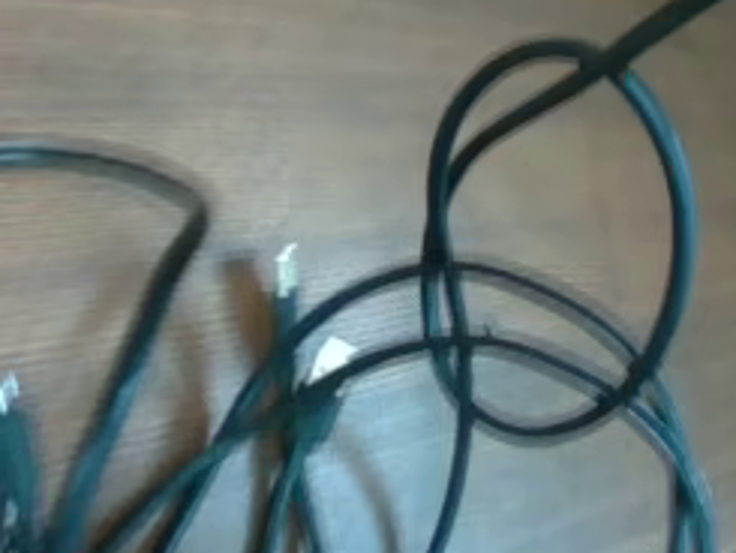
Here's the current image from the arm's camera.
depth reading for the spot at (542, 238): 425 millimetres
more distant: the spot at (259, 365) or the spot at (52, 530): The spot at (259, 365)
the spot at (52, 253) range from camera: 288 millimetres
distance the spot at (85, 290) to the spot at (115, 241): 17 millimetres
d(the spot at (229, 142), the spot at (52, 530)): 130 millimetres
